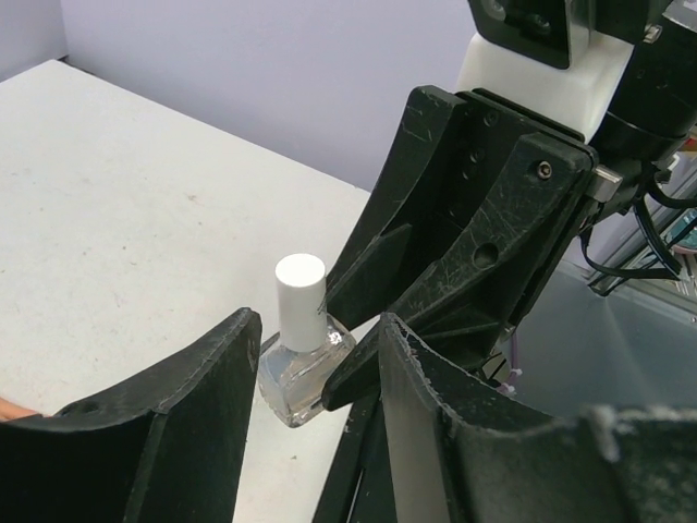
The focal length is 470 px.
Give me the range from the camera to the surface at (314,133). Write numbers in words.
Answer:
eighty-two centimetres
Now find how far the surface at (613,291) is from the surface at (8,85). Write numbers in words.
Answer:
one hundred five centimetres
If you measured straight from the surface at (88,160) to the surface at (314,133) with a ruler, what would you get? Write numbers in words.
Answer:
thirty-six centimetres
What's nearer the camera in this picture, the surface at (8,85) or the surface at (11,274)?
Answer:
the surface at (11,274)
Check whether the distance from the camera to the surface at (88,160) is below 42 centimetres. True or false?
Answer:
false
Which has more distance from the camera: the surface at (301,284) or the surface at (613,291)?
Answer:
the surface at (613,291)
